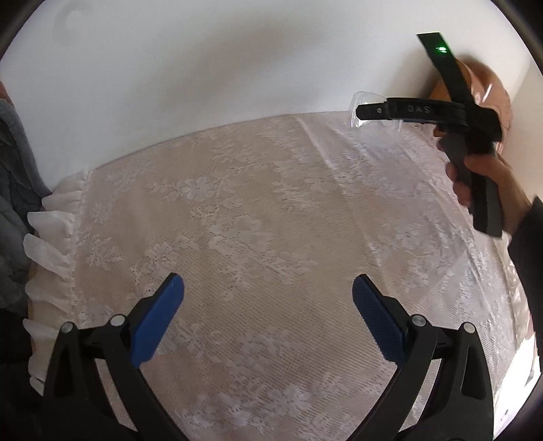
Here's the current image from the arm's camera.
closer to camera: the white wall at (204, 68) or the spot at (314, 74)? The white wall at (204, 68).
